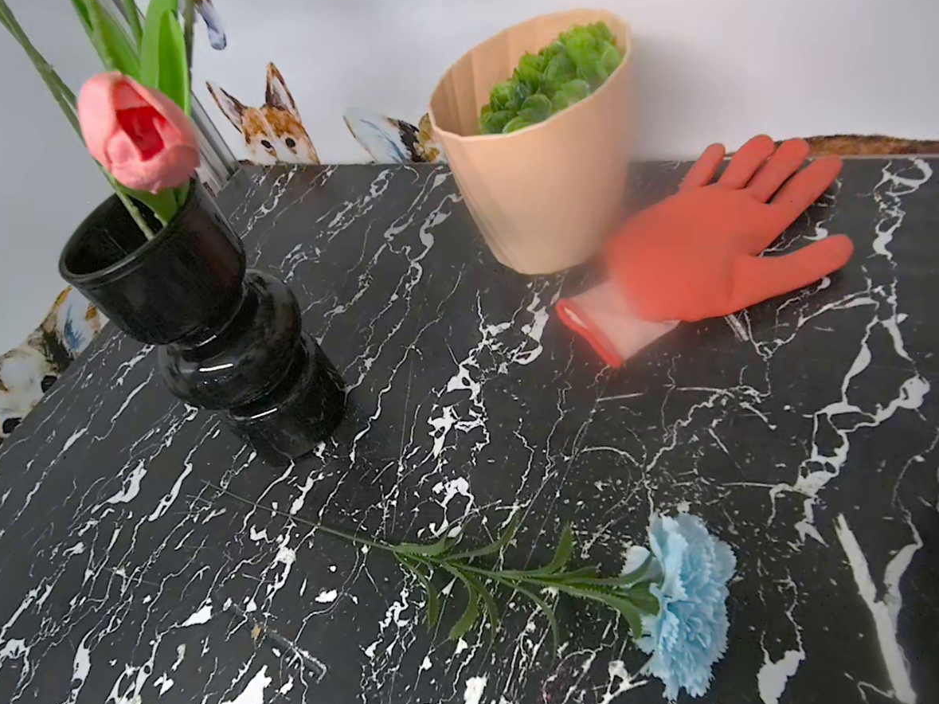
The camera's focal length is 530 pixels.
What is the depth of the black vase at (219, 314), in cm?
33.4
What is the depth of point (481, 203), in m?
0.376
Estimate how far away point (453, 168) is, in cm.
36.9
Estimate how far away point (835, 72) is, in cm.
37.5
